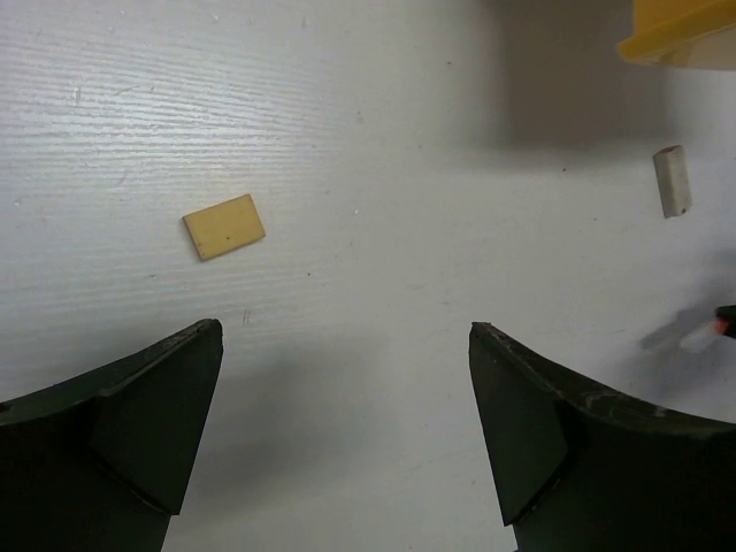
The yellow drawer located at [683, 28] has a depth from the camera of 6.6 inches.
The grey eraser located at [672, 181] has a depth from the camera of 14.0 inches.
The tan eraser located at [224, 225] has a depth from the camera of 8.4 inches.
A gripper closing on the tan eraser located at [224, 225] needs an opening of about 0.9 inches.
